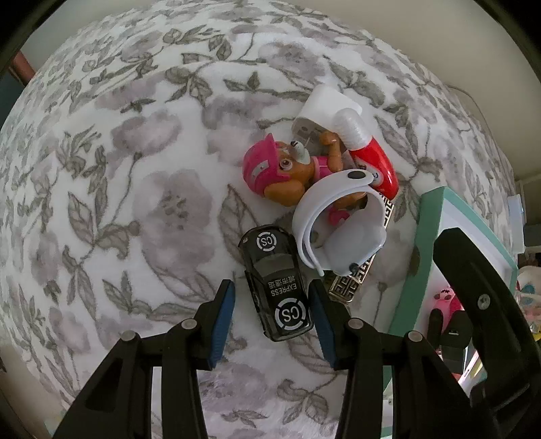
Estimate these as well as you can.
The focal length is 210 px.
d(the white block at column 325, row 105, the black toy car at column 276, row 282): 4.8 inches
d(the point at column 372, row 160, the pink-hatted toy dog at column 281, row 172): 2.4 inches
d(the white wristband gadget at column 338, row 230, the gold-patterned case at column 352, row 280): 1.4 inches
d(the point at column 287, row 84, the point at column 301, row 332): 7.6 inches
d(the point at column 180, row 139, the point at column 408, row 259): 8.2 inches
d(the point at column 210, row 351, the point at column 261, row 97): 6.9 inches
